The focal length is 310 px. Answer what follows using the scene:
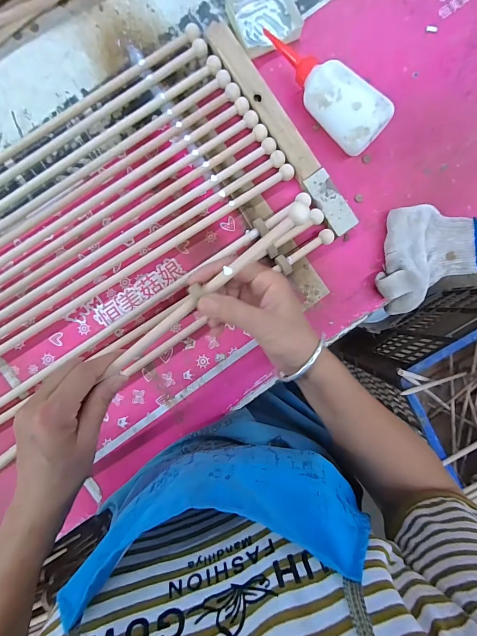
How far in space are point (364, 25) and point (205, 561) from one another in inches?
23.55

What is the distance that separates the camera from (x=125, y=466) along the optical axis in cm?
41.0

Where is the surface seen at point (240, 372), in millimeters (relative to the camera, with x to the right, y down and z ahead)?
(2, 70, 409)

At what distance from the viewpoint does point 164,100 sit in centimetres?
38.8

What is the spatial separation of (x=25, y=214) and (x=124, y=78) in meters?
0.210

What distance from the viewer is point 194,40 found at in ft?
1.246

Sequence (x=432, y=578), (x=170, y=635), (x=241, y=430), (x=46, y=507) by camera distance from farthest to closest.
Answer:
1. (x=241, y=430)
2. (x=46, y=507)
3. (x=432, y=578)
4. (x=170, y=635)

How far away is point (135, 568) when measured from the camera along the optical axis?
0.726 ft

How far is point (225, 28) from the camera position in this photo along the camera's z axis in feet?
1.238

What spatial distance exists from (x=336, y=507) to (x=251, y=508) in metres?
0.079

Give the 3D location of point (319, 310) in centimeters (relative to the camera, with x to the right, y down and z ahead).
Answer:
(10.6, -1.0, 40.9)

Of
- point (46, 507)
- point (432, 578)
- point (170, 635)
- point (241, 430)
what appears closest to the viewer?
point (170, 635)

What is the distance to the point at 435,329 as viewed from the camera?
80.4 centimetres

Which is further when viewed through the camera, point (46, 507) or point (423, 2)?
point (423, 2)

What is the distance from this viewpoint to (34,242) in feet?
1.296

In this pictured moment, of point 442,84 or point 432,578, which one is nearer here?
point 432,578

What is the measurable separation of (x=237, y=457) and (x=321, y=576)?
3.84 inches

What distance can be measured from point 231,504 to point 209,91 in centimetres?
43.9

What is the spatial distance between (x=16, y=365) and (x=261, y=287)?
1.102 feet

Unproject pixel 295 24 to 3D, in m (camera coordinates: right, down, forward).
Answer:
(0.071, -0.364, 0.389)

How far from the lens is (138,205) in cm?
39.7

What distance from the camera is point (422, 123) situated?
40.4 cm
